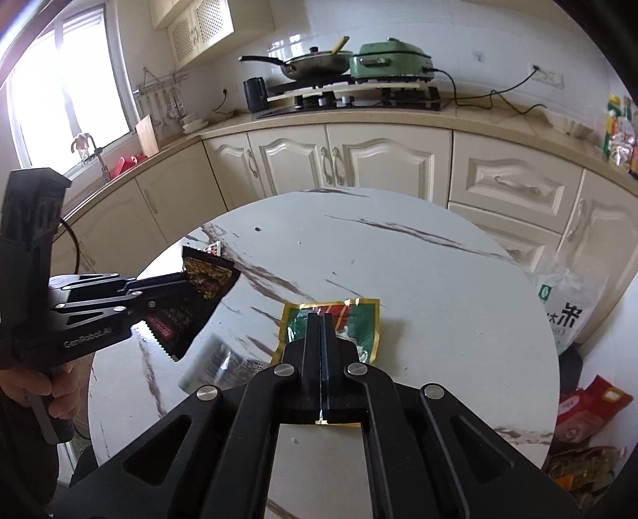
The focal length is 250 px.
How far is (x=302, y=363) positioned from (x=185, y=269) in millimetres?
135

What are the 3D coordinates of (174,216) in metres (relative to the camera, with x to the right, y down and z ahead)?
(-0.760, -0.220, 1.168)

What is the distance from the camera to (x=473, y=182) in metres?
0.57

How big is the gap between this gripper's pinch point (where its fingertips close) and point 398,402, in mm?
71

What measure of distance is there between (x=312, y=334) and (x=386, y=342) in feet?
0.37

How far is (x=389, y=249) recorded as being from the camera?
287 mm

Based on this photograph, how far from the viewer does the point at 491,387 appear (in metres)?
0.14

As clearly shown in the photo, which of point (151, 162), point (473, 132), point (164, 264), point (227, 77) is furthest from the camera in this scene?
point (227, 77)

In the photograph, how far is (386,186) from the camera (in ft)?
2.49

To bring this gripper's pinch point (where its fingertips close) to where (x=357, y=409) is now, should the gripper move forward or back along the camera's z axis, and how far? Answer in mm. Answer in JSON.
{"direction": "back", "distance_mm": 61}

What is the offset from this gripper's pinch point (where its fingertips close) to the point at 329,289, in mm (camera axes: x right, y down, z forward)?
(14, -2, 128)

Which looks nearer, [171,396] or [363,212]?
[171,396]

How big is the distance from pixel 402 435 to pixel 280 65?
1.13m

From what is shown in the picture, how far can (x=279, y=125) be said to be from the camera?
822 millimetres

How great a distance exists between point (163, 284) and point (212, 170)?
4.318 feet

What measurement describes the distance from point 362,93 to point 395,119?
0.51 m

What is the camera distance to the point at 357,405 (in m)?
0.07

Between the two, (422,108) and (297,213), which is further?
(422,108)

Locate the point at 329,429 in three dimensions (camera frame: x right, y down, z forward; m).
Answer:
(0.011, 0.126, 0.149)

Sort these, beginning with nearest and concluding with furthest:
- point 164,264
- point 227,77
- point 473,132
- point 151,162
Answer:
1. point 164,264
2. point 473,132
3. point 151,162
4. point 227,77

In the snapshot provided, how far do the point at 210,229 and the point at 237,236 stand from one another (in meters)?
0.07

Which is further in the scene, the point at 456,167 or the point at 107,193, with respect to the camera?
the point at 107,193

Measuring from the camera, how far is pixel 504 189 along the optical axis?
0.52m

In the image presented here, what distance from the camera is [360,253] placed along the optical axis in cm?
29.1

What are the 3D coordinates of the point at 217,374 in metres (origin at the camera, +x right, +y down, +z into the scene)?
(-0.091, 0.109, 0.199)

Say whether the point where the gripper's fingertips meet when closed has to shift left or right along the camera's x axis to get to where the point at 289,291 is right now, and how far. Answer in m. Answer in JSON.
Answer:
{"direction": "left", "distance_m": 0.029}

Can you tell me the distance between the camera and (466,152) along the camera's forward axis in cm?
52.8
